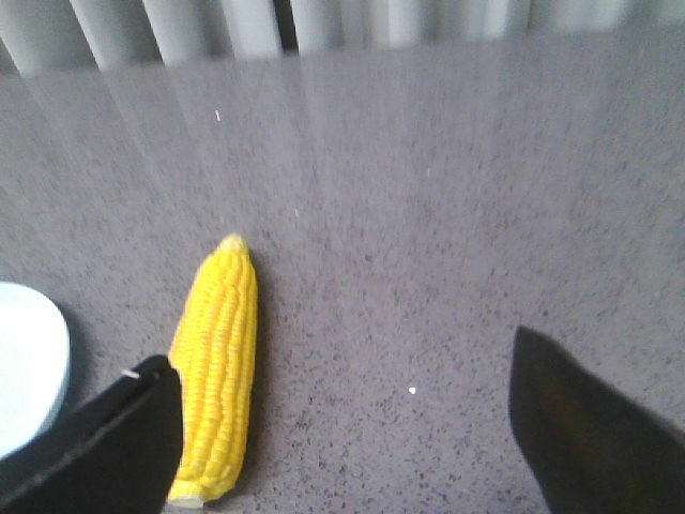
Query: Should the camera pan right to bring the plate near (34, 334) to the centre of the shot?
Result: no
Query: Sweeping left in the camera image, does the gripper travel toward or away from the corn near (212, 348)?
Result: toward
